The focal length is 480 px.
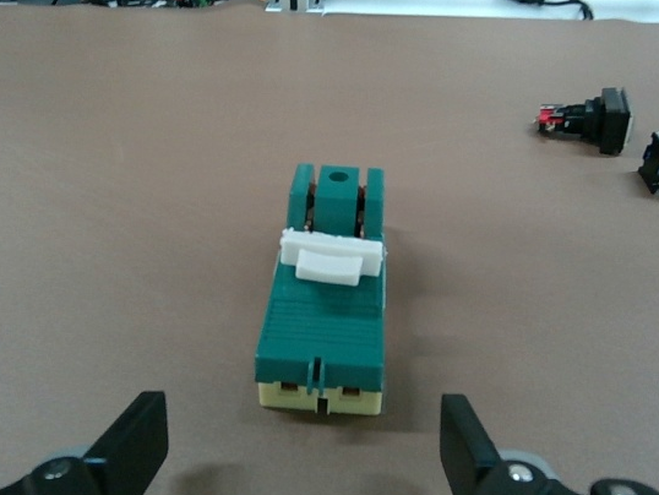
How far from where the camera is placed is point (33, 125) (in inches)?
14.23

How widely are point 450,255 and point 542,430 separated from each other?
3.96 inches

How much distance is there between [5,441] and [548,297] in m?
0.228

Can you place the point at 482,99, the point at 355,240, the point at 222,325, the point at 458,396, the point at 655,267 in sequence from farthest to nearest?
1. the point at 482,99
2. the point at 655,267
3. the point at 222,325
4. the point at 355,240
5. the point at 458,396

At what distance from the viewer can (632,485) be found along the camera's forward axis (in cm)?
9.8

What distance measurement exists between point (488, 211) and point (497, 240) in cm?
2.9

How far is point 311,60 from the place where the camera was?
0.499m

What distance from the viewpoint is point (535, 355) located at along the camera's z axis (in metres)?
0.197

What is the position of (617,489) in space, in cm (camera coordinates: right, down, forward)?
(6.0, 5.0, 9.7)

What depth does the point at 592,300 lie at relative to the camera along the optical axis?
8.78 inches

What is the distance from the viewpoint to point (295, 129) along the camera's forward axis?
36.4 cm

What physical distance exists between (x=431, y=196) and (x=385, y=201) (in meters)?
0.030

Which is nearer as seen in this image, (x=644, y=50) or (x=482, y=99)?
(x=482, y=99)

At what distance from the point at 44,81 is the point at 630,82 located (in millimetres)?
566

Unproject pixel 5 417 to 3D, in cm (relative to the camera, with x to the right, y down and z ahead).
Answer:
(-11.6, 6.1, 17.1)

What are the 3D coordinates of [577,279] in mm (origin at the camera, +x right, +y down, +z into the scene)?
(124, 16, 235)

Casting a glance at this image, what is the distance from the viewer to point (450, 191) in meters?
0.298

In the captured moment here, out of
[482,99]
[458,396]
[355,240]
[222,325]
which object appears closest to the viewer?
[458,396]

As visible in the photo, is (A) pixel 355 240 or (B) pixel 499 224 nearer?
(A) pixel 355 240

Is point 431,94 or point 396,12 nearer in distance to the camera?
point 431,94

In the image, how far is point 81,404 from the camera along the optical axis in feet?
0.574

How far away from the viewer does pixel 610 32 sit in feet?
2.048
